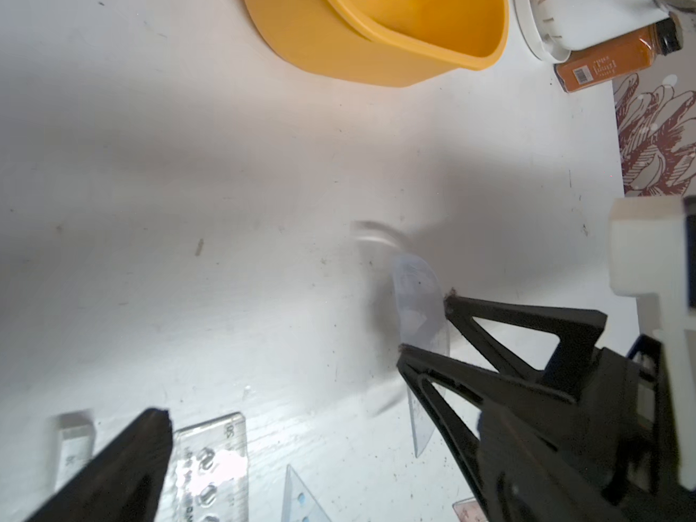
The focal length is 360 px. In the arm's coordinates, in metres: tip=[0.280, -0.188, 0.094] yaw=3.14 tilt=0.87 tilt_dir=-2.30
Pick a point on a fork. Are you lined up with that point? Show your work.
Fork: pixel (684, 6)
Where the gripper would land if it went straight down: (211, 361)
Error right in the picture: about 0.330 m
Error up in the picture: about 0.237 m
Picture right, in the arm's axes = (cos(yaw), sin(yaw)) = (cos(3.14), sin(3.14)) = (-1.000, 0.002)
Picture up, in the arm's axes = (-sin(yaw), cos(yaw)) = (-0.002, -1.000)
Move = error right * picture right + error up * picture up = 0.330 * (-1.000, 0.002) + 0.237 * (-0.002, -1.000) = (-0.330, -0.236) m
New position = tip + move = (0.280, -0.188) + (-0.330, -0.236) = (-0.050, -0.424) m
Distance to move = sqrt((-0.330)^2 + (-0.236)^2) = 0.406 m
Lined up (within 0.02 m)? 0.406 >= 0.02, so no
